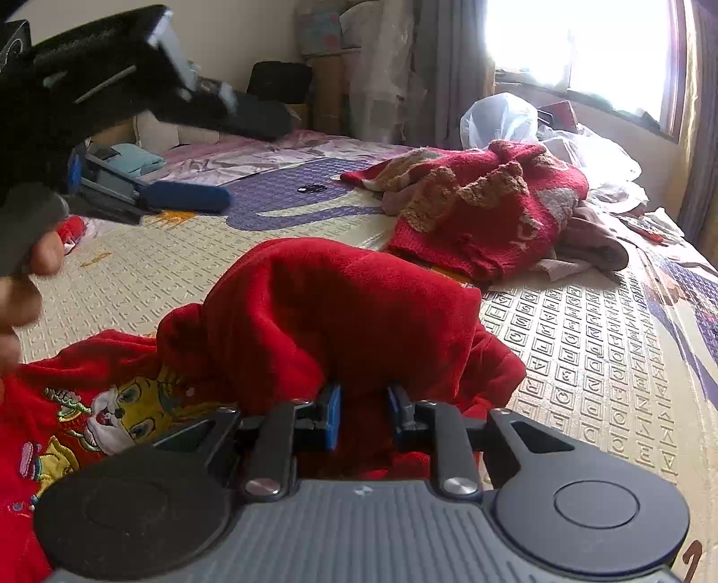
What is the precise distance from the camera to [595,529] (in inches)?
1.47

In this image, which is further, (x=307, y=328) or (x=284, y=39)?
(x=284, y=39)

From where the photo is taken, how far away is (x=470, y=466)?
0.063 meters

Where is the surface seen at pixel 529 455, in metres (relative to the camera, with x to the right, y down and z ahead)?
(0.037, 0.032, 0.063)

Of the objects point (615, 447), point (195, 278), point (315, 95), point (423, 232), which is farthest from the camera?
point (315, 95)

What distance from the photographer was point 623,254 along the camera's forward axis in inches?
14.07

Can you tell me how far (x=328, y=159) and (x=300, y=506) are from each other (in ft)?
2.857

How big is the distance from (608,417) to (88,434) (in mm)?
332

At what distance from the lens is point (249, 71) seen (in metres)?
1.345

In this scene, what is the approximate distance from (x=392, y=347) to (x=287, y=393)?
0.046m

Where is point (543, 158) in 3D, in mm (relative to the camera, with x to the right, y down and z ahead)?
(293, -244, 445)

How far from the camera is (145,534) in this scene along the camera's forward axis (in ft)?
0.121

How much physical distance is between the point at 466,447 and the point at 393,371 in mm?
67

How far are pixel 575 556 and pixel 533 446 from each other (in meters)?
0.040

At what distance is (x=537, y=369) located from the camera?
22.8cm

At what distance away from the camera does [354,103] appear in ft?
4.904

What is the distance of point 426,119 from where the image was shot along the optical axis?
149.8cm

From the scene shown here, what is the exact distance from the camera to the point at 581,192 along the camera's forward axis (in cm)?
41.4

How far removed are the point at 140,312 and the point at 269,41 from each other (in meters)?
1.848

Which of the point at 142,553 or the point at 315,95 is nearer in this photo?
the point at 142,553

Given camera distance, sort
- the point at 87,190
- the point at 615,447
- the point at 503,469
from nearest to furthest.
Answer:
the point at 503,469 → the point at 87,190 → the point at 615,447

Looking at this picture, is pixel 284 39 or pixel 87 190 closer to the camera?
pixel 87 190

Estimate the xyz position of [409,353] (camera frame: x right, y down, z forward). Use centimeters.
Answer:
(1.9, 1.8, 13.5)
